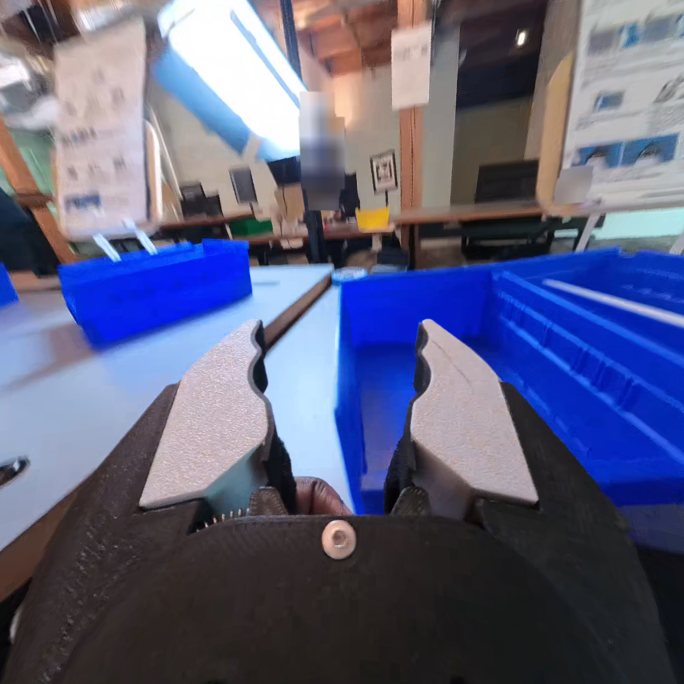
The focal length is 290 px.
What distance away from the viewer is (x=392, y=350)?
413mm

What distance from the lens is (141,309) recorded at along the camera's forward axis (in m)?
0.47

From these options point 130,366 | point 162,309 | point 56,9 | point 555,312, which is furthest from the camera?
point 56,9

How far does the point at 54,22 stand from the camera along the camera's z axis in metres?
3.38

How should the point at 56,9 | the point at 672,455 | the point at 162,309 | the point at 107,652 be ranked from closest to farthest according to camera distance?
the point at 107,652 → the point at 672,455 → the point at 162,309 → the point at 56,9

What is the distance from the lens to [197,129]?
178.94 inches

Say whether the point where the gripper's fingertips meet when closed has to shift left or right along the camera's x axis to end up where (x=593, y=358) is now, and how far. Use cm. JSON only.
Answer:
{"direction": "right", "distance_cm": 19.9}

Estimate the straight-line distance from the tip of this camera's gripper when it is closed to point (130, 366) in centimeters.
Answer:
36.0

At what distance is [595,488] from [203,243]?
767mm

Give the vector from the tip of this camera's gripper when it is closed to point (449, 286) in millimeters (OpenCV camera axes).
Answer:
(147, -66, 248)

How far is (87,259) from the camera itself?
4.47 metres

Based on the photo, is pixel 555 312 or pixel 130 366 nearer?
pixel 555 312

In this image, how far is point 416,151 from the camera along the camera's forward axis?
7.871 ft

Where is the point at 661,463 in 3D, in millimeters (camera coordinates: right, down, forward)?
(188, 71, 168)

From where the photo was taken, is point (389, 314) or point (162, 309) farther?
point (162, 309)

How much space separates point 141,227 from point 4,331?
0.33 meters

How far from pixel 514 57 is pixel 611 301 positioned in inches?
275.55

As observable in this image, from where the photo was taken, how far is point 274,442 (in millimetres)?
76

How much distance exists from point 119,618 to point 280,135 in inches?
34.50

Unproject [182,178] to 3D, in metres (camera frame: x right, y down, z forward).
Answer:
(-2.741, -2.815, 4.934)

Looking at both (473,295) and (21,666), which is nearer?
(21,666)

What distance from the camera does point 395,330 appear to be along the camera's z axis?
43.2 centimetres

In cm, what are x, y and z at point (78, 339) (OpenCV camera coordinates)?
(-44.0, -0.4, 47.9)

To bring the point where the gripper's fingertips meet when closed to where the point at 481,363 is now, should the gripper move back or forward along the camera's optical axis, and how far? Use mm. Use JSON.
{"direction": "back", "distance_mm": 47}

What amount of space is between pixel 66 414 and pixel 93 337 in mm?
236

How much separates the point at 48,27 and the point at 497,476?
613.8 cm

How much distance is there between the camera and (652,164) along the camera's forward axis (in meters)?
0.42
